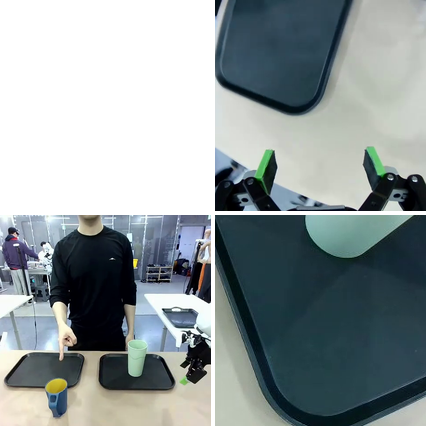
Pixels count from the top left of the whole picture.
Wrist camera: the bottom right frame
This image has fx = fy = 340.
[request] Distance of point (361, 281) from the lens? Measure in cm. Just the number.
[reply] 30.6
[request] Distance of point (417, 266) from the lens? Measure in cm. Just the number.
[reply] 33.0
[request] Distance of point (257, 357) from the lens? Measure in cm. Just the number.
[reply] 25.8
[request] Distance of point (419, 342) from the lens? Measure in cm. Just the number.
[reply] 31.2
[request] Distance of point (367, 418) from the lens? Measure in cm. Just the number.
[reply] 27.0
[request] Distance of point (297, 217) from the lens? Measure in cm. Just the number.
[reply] 30.2
